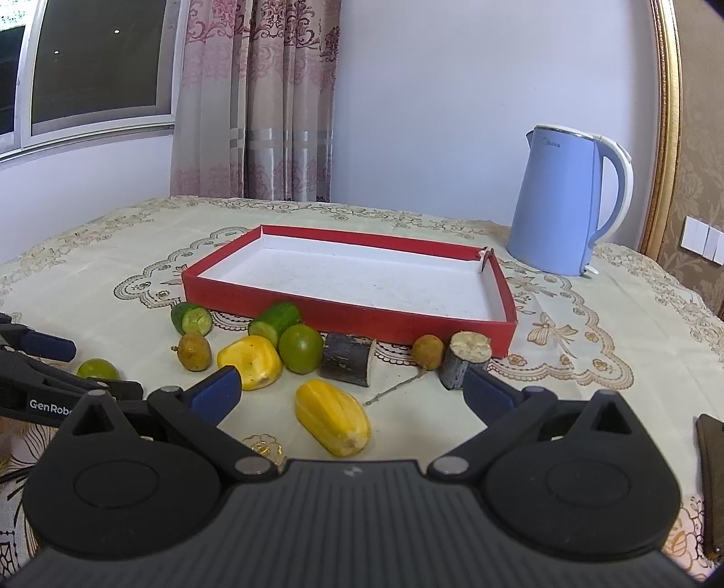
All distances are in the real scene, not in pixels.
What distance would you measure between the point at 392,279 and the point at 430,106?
1.07 m

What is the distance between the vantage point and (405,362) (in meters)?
0.27

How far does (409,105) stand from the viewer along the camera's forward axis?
120.1cm

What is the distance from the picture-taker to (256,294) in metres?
0.29

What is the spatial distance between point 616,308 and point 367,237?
37.1cm

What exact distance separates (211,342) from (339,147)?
133.5cm

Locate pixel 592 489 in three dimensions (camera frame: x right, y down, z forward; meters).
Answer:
(0.043, 0.036, 0.040)

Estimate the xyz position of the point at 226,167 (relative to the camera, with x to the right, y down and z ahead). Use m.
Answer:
(-0.405, -0.385, 0.992)

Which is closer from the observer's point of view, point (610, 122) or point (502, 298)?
point (502, 298)

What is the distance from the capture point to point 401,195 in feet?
4.45

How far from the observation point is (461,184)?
1.22 metres

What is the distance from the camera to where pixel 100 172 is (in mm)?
828

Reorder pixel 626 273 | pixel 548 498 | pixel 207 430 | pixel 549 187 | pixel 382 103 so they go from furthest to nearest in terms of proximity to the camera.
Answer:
pixel 382 103
pixel 626 273
pixel 549 187
pixel 207 430
pixel 548 498

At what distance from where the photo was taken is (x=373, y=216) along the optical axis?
677 millimetres

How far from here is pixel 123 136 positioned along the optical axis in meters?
0.86

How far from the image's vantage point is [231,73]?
0.89 metres

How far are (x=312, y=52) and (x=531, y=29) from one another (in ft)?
2.79

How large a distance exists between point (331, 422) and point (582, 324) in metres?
0.32

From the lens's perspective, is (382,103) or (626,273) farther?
(382,103)

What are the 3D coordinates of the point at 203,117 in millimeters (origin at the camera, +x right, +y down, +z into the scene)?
(-472, -538, 901)

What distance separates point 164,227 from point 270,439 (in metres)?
0.54

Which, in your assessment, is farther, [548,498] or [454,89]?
[454,89]

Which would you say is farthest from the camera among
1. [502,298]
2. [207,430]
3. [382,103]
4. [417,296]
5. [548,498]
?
[382,103]
